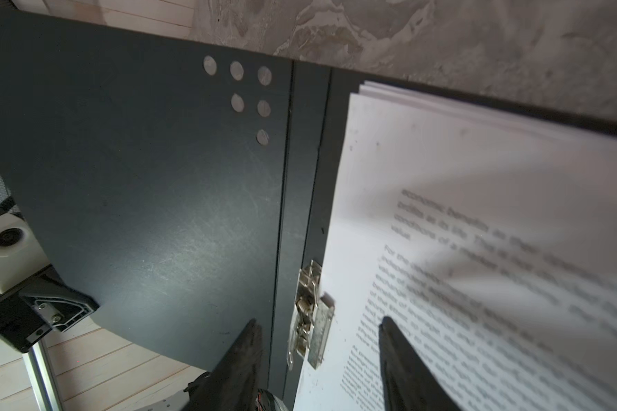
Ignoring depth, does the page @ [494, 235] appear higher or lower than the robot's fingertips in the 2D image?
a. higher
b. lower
a.
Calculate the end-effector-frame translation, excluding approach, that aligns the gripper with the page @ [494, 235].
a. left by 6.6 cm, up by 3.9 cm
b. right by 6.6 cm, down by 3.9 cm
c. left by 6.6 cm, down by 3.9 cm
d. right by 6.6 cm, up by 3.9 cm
d.
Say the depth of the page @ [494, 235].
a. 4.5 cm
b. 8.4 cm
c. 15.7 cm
b.
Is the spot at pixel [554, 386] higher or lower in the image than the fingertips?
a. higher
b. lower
b.
